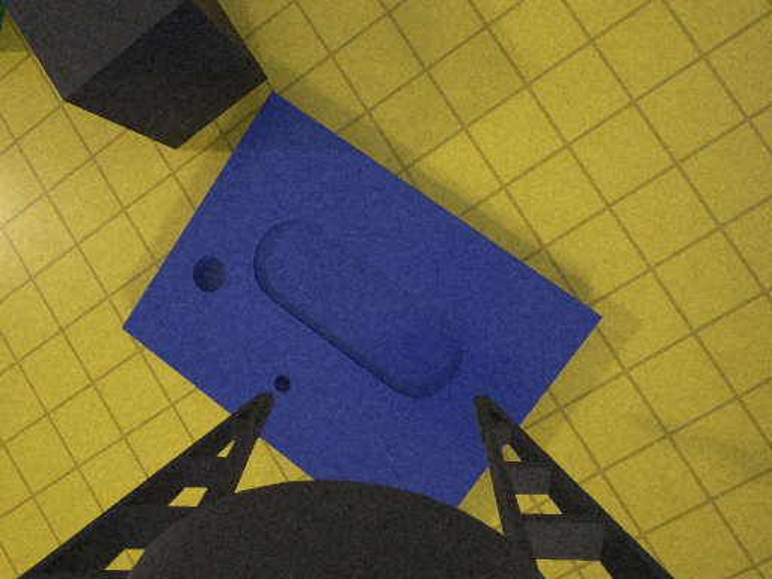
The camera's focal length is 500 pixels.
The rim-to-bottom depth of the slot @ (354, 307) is 0.3 cm.
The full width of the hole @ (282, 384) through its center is 0.8 cm.
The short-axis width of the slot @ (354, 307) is 3.8 cm.
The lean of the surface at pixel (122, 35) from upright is 90 degrees.
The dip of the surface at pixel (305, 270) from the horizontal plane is 0 degrees.
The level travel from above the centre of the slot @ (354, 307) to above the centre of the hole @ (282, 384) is 4.6 cm.
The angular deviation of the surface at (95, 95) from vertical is 0 degrees.
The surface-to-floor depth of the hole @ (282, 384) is 0.6 cm.
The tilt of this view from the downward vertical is 9 degrees.
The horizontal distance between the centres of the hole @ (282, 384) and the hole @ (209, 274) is 5.8 cm.
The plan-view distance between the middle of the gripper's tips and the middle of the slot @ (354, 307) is 3.1 cm.
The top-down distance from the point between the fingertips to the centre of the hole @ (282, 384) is 5.1 cm.
